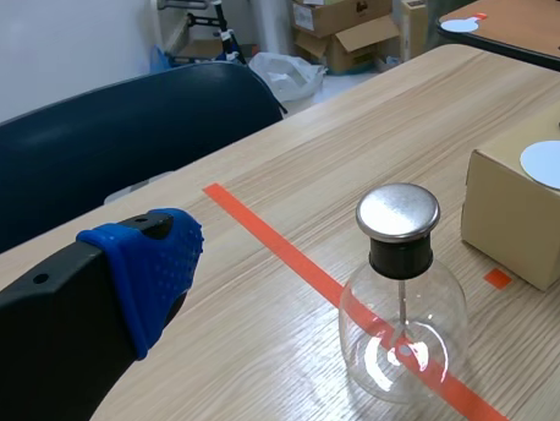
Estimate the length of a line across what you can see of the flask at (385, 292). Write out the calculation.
Physical size ≈ 8.2 cm
Endpoints: (341, 294), (461, 290)
Apparent size = sqrt((461 - 341)^2 + (294 - 290)^2) = 120 px
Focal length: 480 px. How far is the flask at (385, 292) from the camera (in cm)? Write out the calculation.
Depth = focal length * physical size / apparent size = 480 * 8.2 / 120 = 32.8 cm
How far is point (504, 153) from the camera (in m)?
0.401
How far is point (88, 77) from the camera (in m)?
1.405
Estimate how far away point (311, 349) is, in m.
0.390
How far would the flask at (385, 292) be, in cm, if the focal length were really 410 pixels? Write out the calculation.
Depth = focal length * physical size / apparent size = 410 * 8.2 / 120 = 28.0 cm
